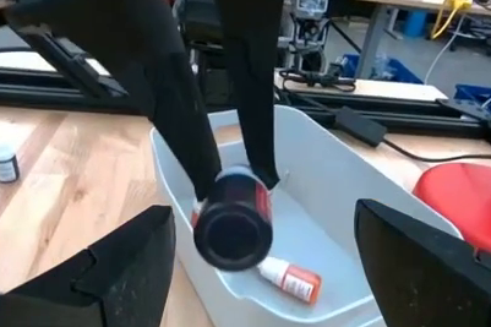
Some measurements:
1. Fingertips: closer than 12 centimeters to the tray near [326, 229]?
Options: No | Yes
No
